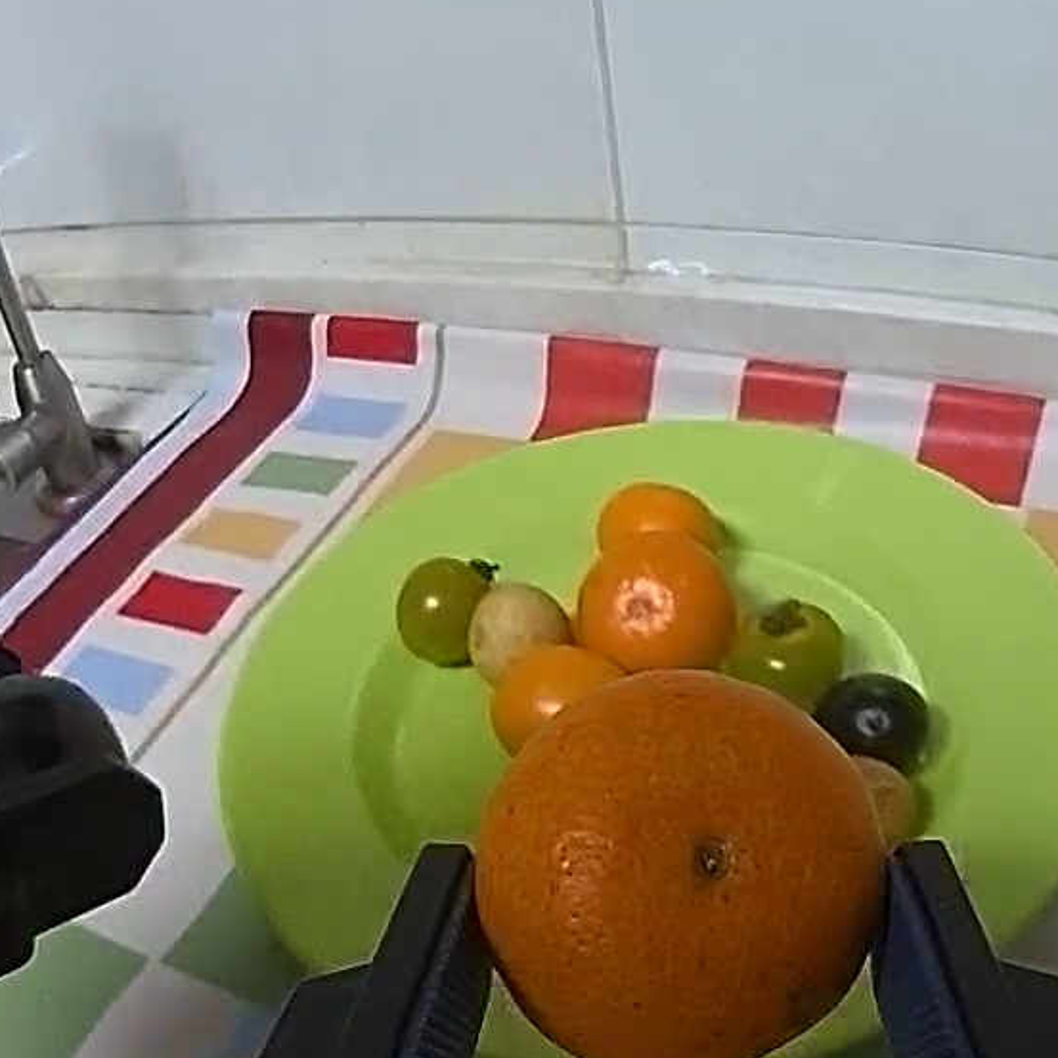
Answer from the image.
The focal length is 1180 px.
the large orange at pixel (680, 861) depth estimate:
0.100 m
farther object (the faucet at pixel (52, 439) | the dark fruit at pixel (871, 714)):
the faucet
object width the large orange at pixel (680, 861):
0.038 m
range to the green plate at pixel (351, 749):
0.284 m
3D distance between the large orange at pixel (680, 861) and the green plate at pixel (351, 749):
0.203 m
